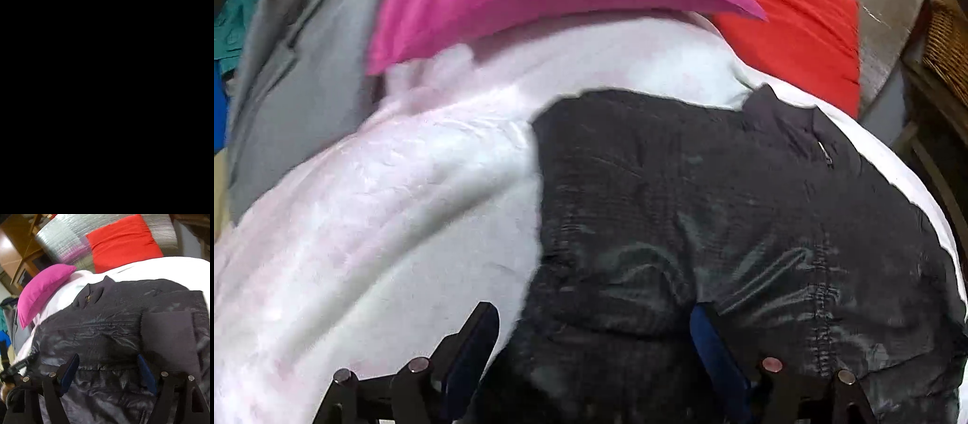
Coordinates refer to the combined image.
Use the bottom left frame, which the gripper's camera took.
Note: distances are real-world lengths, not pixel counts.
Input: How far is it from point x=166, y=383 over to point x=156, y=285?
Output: approximately 19.3 centimetres
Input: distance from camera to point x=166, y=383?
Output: approximately 5.5 centimetres
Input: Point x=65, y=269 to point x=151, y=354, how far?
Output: approximately 43.6 centimetres
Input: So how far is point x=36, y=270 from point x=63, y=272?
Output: approximately 50.8 centimetres
